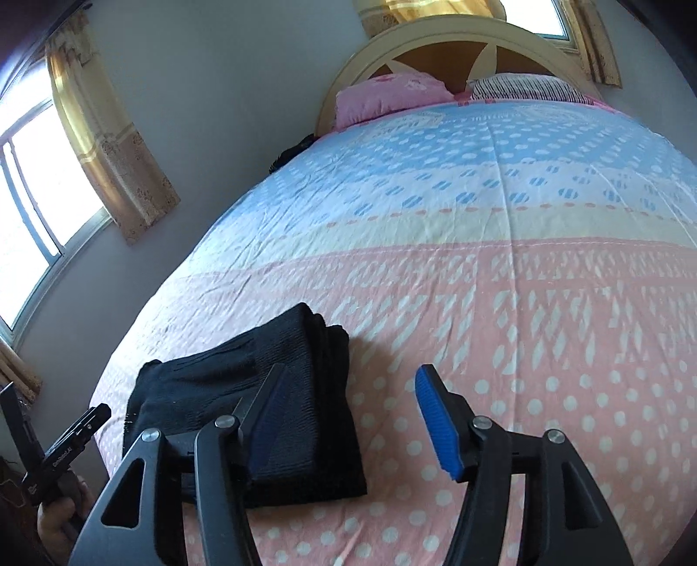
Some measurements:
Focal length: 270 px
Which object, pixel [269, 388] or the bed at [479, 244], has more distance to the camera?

I'd go with the bed at [479, 244].

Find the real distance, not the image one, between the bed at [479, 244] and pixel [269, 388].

Just about 23.0 centimetres.

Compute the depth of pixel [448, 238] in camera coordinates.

26.1 centimetres from the camera.

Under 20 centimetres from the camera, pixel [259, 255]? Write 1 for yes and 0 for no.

0

